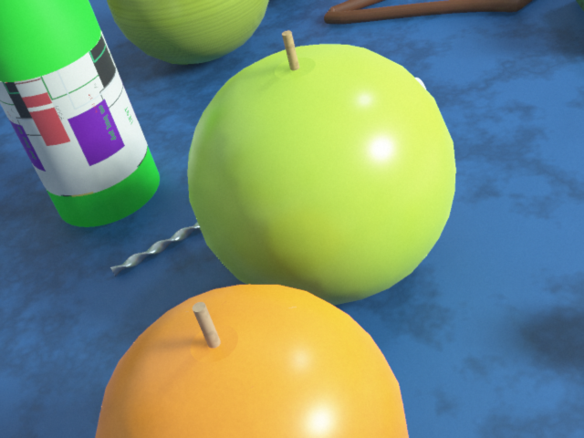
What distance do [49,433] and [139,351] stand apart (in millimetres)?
81

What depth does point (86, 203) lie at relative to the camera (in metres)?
0.284

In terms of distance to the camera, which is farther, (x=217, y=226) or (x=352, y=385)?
(x=217, y=226)

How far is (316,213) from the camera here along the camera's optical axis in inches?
7.39

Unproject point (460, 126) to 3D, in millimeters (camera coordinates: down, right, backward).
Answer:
(-35, 63, -289)

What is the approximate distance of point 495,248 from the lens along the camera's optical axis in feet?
0.775

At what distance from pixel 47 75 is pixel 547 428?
18.4cm

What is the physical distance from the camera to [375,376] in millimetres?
151

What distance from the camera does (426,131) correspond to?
198 mm

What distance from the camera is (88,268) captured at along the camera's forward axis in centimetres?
27.2

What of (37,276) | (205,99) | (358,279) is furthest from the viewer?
(205,99)

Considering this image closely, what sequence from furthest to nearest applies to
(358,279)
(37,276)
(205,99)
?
(205,99) > (37,276) > (358,279)

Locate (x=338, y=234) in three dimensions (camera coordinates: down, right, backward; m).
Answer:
(0.004, 0.011, -0.190)

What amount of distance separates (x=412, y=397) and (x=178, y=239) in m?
0.107

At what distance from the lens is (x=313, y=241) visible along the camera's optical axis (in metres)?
0.191

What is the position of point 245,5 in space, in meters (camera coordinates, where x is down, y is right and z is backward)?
(-0.095, -0.021, -0.342)

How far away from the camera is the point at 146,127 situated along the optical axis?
34.0 centimetres

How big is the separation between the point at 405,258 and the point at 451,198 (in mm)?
22

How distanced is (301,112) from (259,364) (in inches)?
2.85

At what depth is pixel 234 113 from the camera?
0.199 metres

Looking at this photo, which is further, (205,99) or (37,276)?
(205,99)

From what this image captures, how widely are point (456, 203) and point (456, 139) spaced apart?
1.45 inches

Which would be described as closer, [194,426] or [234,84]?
[194,426]
